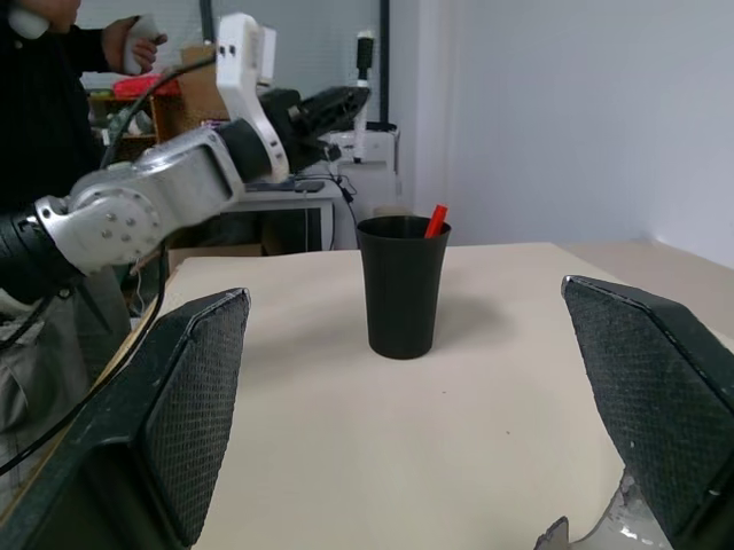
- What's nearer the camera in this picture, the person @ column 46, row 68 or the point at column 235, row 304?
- the point at column 235, row 304
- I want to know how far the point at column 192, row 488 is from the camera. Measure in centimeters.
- 6.7 centimetres
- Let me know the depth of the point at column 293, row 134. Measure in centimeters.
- 33.2 centimetres
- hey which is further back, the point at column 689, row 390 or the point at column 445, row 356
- the point at column 445, row 356
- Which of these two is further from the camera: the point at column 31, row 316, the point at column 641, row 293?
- the point at column 31, row 316
